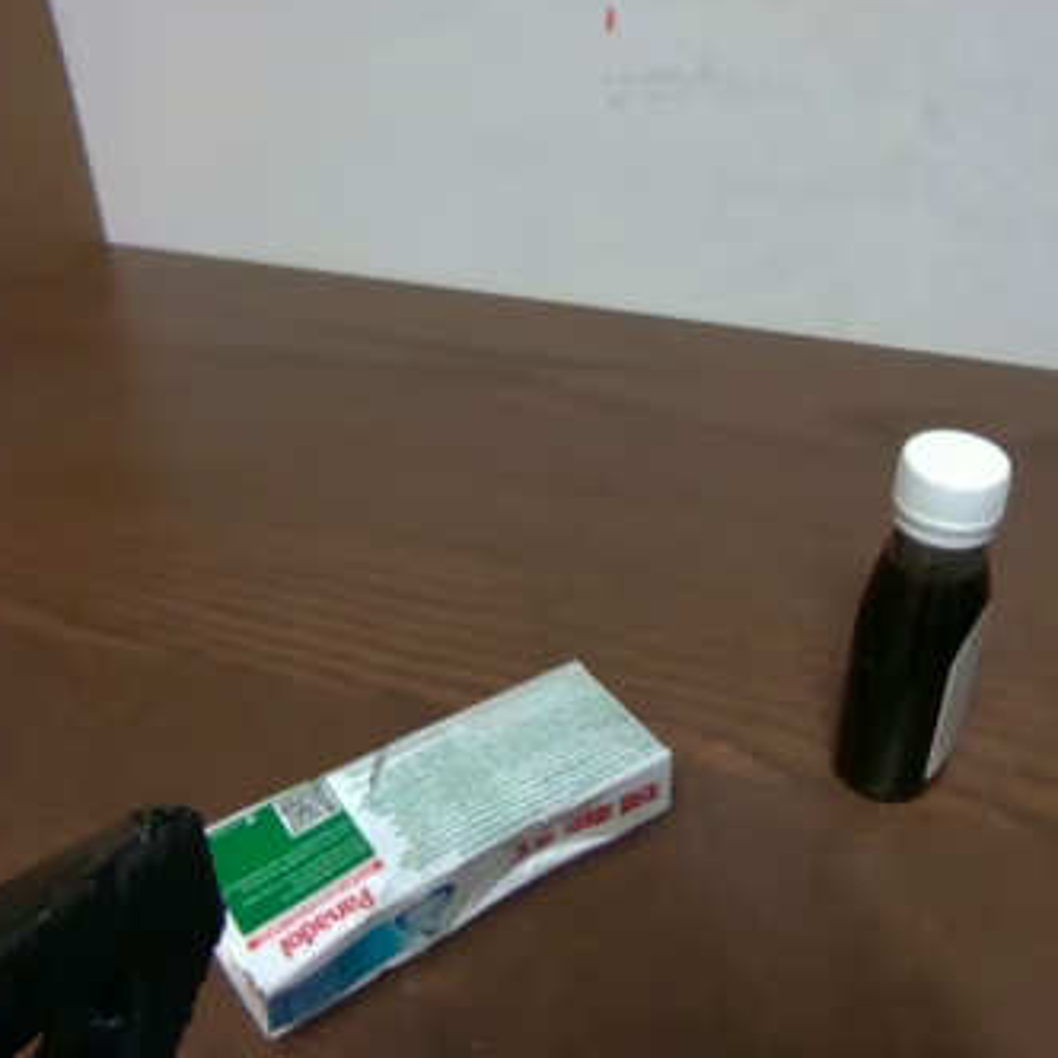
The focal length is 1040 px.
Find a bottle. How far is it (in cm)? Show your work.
Pixel: (913, 664)
Endpoints: (861, 605), (984, 627)
Size in the image = sqrt((984 - 861)**2 + (627 - 605)**2) = 125 px
True size ~ 3.4 cm
Distance = focal length * true size / size in the image = 1040 * 3.4 / 125 = 28.3 cm
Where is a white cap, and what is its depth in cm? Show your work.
Pixel: (954, 466)
Endpoints: (893, 489), (1008, 489)
Size in the image = 1008 - 893 = 115 px
True size ~ 2.9 cm
Distance = focal length * true size / size in the image = 1040 * 2.9 / 115 = 26.2 cm
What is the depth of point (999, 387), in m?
0.573
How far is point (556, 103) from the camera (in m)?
0.581
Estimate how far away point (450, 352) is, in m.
0.583
